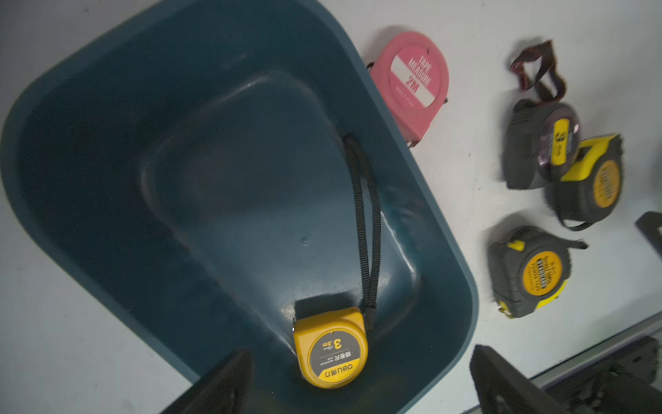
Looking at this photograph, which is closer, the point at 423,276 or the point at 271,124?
the point at 271,124

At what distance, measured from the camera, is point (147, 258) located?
0.461 ft

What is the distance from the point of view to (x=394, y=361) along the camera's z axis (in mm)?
199

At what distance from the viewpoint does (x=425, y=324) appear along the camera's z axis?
202 mm

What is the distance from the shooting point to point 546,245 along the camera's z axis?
221mm

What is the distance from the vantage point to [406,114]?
0.597ft

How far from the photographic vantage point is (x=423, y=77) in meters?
0.181

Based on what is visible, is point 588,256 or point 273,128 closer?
point 273,128

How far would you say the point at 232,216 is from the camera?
0.176 m

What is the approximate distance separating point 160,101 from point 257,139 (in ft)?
0.188

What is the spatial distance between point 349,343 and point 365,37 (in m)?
0.231

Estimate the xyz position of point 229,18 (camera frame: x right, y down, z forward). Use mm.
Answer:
(-54, -87, 108)

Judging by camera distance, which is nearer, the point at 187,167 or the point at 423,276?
the point at 187,167

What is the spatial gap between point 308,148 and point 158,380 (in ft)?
0.694

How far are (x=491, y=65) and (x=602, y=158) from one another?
131 millimetres

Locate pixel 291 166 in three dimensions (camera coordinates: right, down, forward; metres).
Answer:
(-0.042, -0.038, 0.182)

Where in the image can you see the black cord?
[369, 301]

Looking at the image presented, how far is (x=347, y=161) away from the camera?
184 mm
